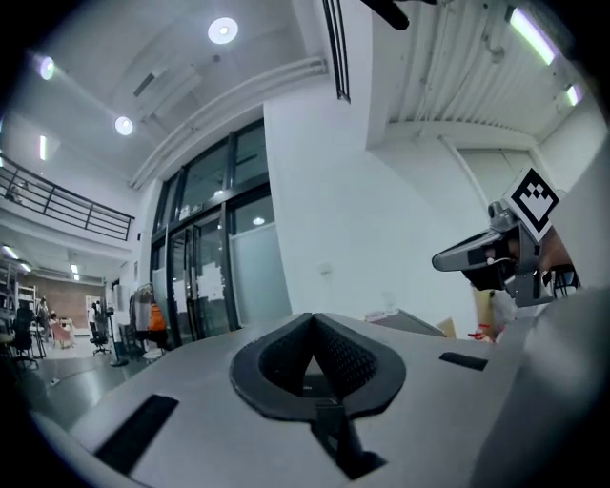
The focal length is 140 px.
The spot at (299, 309) — depth in inches? A rough figure will do. Spell it out.
Forty-seven inches.
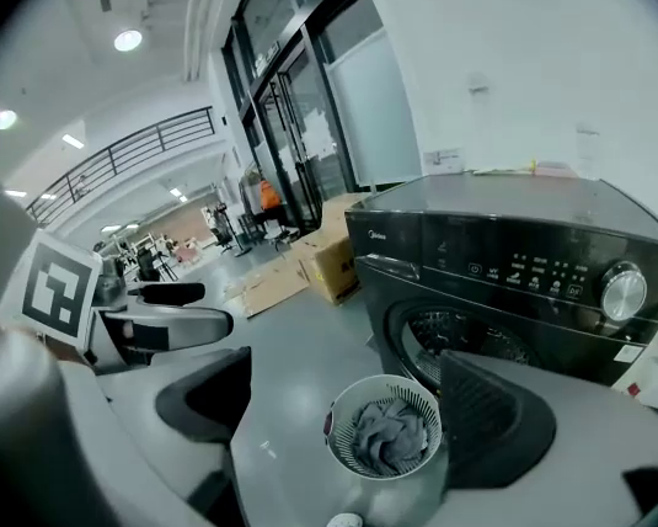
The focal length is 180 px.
The spot at (353, 429) — depth in inches? A rough figure will do. Spell it out.
Twenty-three inches.
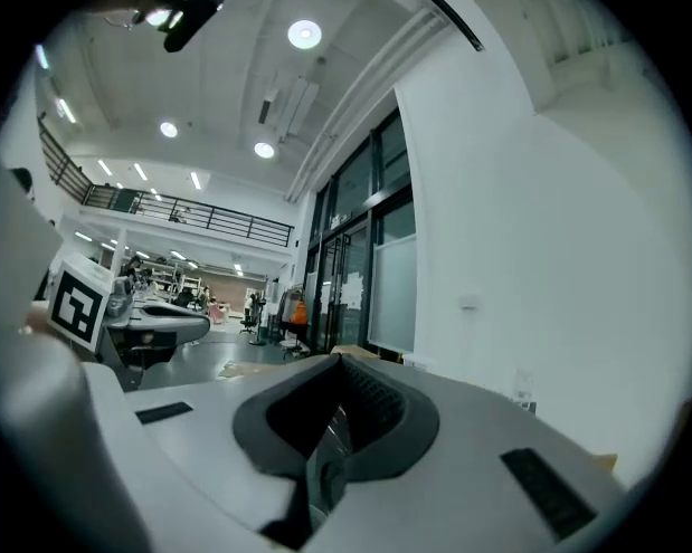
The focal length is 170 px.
The spot at (396, 346) — depth in inches? A rough figure will do. Spell it out.
Sixty-six inches.
